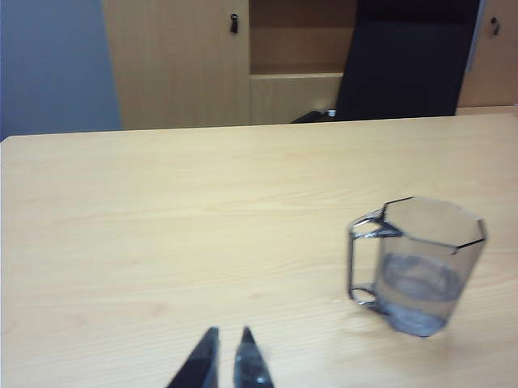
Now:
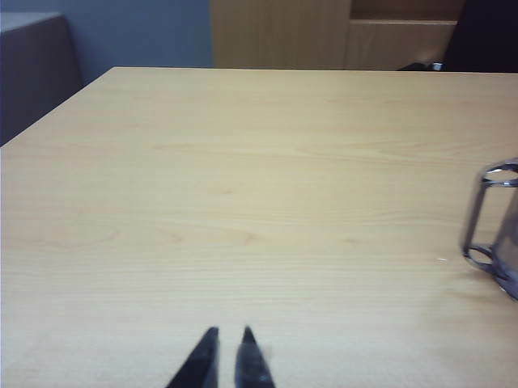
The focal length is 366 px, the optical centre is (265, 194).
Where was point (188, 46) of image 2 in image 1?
[93, 104]
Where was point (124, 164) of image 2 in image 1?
[21, 246]
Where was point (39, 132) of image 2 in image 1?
out of view
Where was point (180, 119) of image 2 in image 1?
[83, 188]
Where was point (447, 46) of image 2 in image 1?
[337, 96]
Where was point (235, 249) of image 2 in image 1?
[144, 323]
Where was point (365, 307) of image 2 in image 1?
[271, 361]
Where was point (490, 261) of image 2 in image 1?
[372, 298]
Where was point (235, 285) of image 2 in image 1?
[144, 363]
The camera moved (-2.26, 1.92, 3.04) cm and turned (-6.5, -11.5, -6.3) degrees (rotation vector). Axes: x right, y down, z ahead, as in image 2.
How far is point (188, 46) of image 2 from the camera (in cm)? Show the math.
Same point in image 1: (93, 104)
Lens distortion: small
Corrected for the turn = (93, 104) rotated by (6.5, 11.5, 6.3) degrees = (184, 52)
Parallax in y = 52 - 46 = 6 px, too small to triangulate
Estimated depth ≈ 180.0 cm
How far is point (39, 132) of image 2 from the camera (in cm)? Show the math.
Same point in image 1: out of view, so can't triangulate
Estimated depth ≈ 54.4 cm
